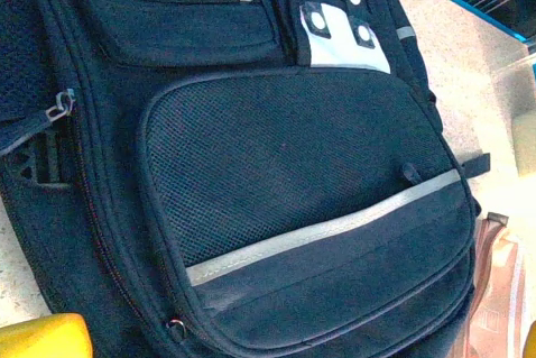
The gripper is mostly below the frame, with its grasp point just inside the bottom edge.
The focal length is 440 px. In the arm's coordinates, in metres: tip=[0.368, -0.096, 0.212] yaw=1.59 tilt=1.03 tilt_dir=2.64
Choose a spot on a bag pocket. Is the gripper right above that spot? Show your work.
Bag pocket: at (305, 193)
Spot straight below the gripper: (104, 344)
Error right in the image ≈ 0.088 m
Error up in the image ≈ 0.083 m
Image right, in the arm's axes = (cos(yaw), sin(yaw)) = (cos(1.59), sin(1.59)) = (-0.019, 1.000)
Image up, in the arm's axes = (-sin(yaw), cos(yaw)) = (-1.000, -0.019)
Move = error right * image right + error up * image up = 0.088 * (-0.019, 1.000) + 0.083 * (-1.000, -0.019) = (-0.085, 0.086) m
Target = tip + move = (0.368, -0.096) + (-0.085, 0.086) = (0.283, -0.010) m
Length of the move = sqrt((-0.085)^2 + 0.086^2) = 0.121 m
Lined up (within 0.02 m)? 0.121 >= 0.02, so no
